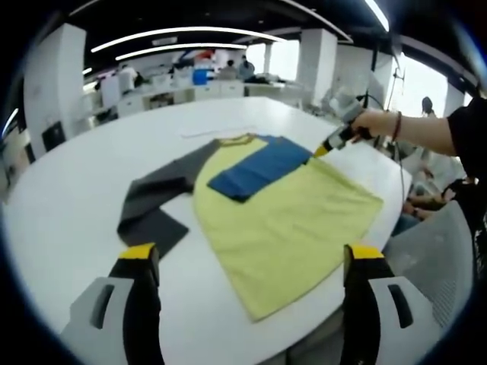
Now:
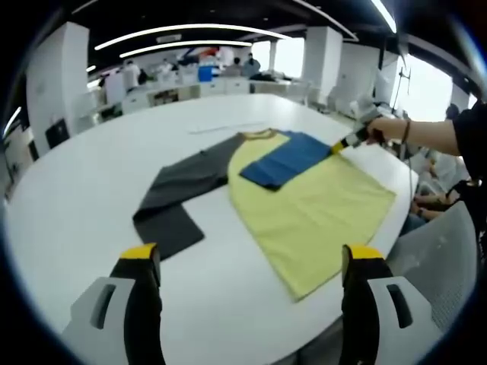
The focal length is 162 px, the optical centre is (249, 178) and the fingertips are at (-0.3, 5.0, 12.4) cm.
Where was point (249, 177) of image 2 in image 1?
[216, 188]
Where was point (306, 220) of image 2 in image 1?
[275, 235]
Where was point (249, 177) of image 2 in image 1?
[217, 188]
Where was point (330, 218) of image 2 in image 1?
[303, 232]
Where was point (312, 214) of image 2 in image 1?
[283, 227]
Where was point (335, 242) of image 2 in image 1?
[307, 259]
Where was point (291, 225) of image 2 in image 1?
[257, 240]
